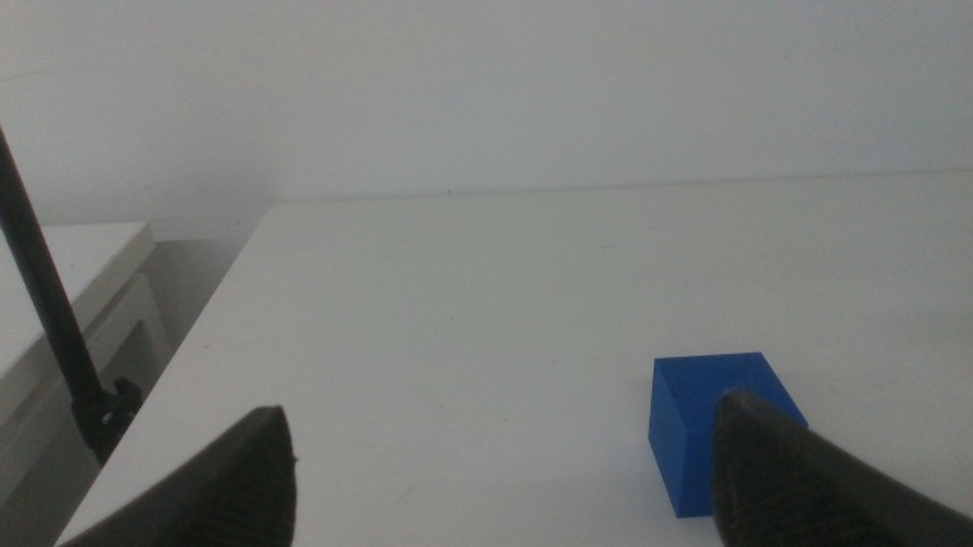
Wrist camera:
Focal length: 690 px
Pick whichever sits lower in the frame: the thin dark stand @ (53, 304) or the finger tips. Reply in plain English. In the frame, the finger tips appear lower than the thin dark stand @ (53, 304).
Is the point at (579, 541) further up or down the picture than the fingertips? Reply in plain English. The point at (579, 541) is further down in the picture.
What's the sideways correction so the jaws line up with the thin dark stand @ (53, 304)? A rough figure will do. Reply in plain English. 28 cm to the left to line up with the thin dark stand @ (53, 304).
